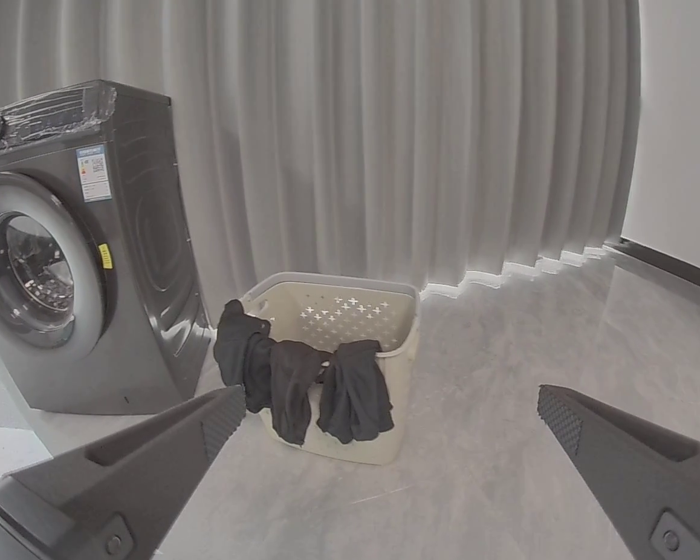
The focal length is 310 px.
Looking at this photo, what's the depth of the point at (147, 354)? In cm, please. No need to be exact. From the lens, the point at (147, 354) is about 72 centimetres away.
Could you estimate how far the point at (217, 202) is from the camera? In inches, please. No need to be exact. From the viewpoint of this photo, the point at (217, 202) is 41 inches away.
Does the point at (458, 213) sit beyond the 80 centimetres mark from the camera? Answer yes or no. yes
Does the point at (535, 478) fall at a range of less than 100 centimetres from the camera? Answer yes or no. yes
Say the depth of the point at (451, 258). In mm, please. The point at (451, 258) has a depth from the camera of 1289 millimetres.
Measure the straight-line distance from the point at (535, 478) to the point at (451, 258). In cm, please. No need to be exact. The real-world distance between the point at (535, 478) and the point at (451, 258) is approximately 90 centimetres.
